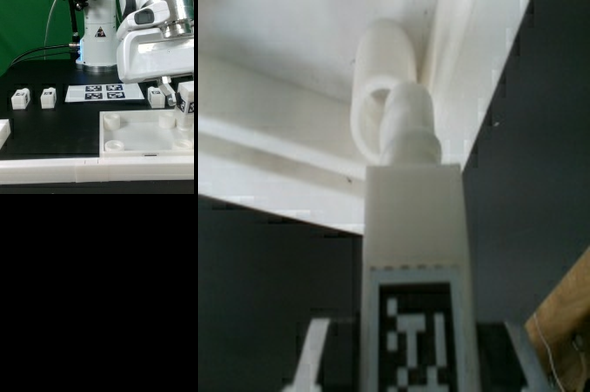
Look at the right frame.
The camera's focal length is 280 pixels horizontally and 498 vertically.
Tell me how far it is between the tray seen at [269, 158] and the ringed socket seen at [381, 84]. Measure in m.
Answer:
Around 0.06 metres, point to point.
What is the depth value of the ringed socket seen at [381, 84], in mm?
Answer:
Somewhere near 120 millimetres.
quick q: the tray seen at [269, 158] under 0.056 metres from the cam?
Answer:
no
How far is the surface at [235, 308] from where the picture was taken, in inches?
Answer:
10 inches.
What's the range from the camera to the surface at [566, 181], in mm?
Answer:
Roughly 194 millimetres from the viewpoint.
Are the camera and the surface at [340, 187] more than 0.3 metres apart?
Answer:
no
